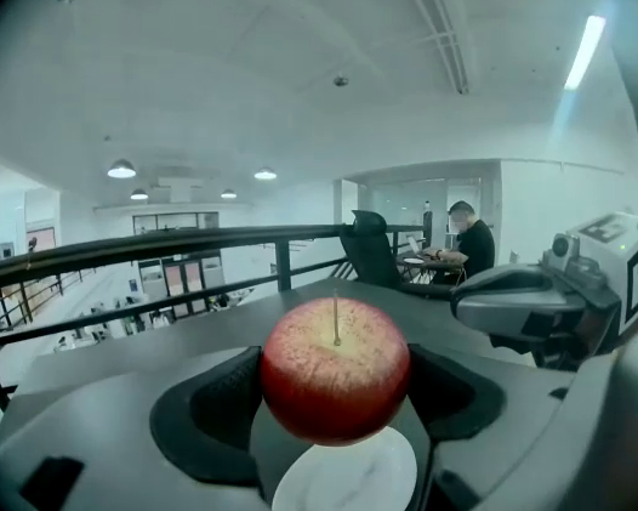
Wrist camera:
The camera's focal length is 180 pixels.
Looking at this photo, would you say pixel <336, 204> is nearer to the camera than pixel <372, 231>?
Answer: No
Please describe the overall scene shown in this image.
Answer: A gripper with black jaws holds a red apple above a white plate on a grey surface. Behind it, a dark railing overlooks a bright, white-walled interior with hanging lamps. To the right, a person in dark clothing is seated at a table, with grey equipment closer to the camera.
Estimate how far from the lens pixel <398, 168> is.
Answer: 3.24 m
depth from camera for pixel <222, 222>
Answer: 6.27 m
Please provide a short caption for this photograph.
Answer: Robotic gripper holding an apple above a plate.
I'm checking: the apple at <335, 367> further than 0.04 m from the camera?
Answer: Yes
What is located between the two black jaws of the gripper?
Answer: A red apple.
